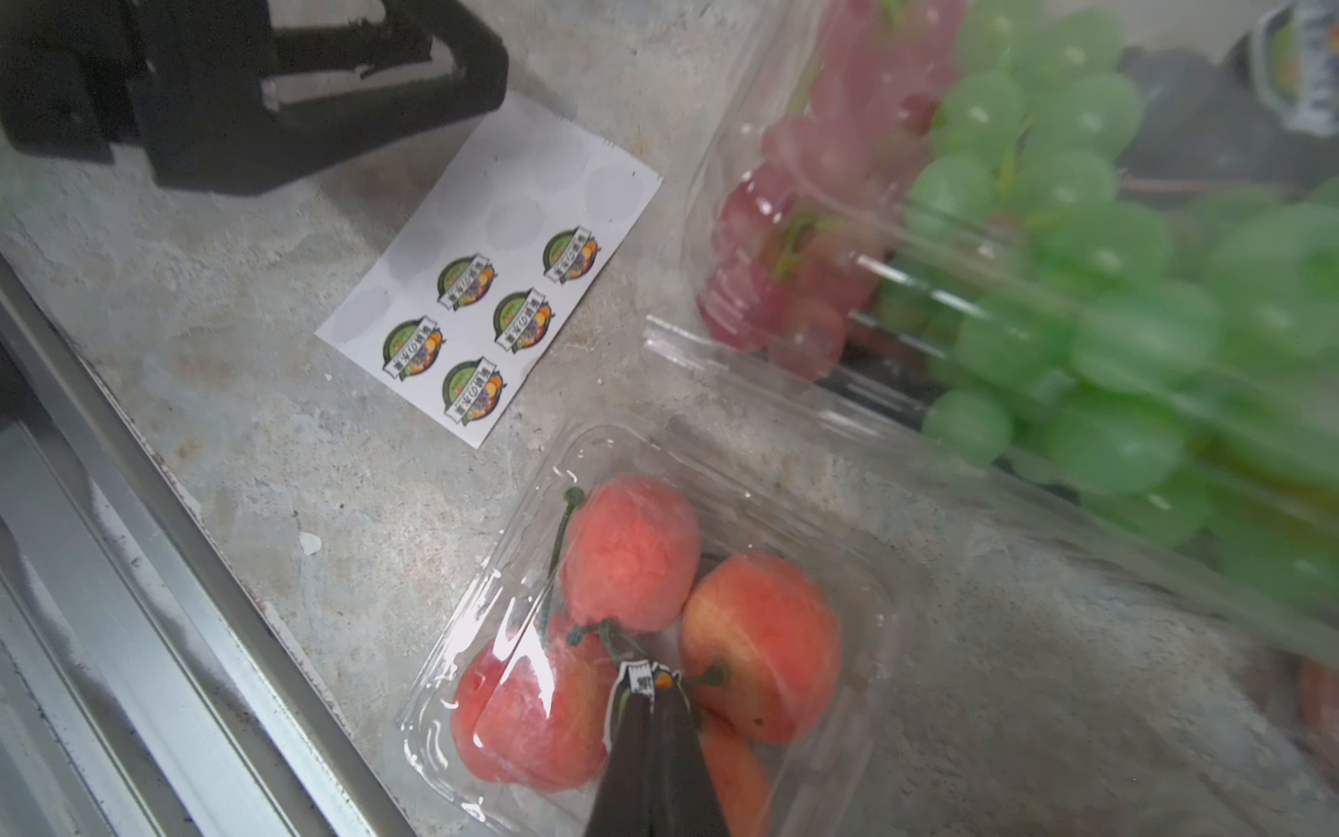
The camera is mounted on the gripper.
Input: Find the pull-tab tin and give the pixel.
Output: Not found
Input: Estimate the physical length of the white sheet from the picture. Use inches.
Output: 4.7 in
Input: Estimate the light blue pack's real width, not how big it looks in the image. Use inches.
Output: Not in view
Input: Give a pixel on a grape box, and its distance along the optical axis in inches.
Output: column 1086, row 291, 3.4 in
